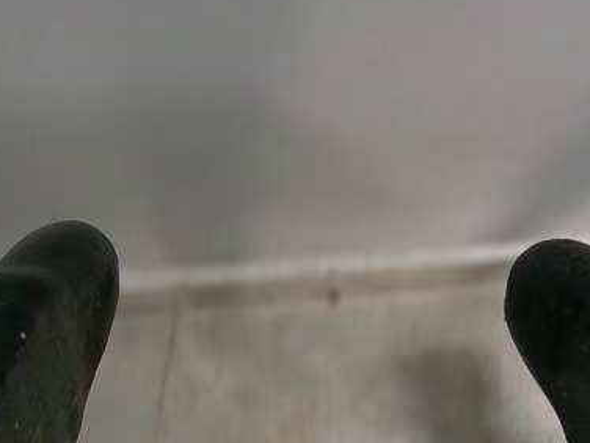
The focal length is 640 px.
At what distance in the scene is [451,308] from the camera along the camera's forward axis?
28.82 inches

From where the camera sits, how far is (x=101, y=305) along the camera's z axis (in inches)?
3.72

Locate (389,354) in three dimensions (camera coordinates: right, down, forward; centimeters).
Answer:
(10.5, 14.6, 71.1)

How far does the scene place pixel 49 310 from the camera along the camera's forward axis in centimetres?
7.2

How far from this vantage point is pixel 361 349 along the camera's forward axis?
0.71m

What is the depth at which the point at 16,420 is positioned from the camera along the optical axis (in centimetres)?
6.4

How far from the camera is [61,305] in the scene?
3.01 inches

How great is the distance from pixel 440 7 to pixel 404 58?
4.1 centimetres

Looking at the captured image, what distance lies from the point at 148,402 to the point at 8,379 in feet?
2.14

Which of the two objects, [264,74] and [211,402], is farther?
[211,402]

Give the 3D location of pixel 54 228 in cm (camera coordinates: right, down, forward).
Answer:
(-3.8, 0.1, 9.9)

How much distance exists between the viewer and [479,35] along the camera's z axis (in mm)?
324

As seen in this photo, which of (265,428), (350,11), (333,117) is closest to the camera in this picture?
(350,11)

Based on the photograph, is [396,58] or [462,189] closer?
[396,58]

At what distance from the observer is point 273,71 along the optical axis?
0.34m

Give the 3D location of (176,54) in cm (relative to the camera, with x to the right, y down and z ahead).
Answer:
(-5.9, -8.3, 31.3)

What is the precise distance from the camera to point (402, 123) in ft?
1.32

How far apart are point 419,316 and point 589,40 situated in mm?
438

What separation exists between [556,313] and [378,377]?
0.63 metres

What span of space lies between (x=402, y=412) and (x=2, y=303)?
0.67 meters

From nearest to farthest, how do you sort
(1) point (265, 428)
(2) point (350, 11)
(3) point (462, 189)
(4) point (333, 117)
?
(2) point (350, 11)
(4) point (333, 117)
(3) point (462, 189)
(1) point (265, 428)

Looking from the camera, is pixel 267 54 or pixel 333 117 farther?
pixel 333 117

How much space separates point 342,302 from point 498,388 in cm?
19.2
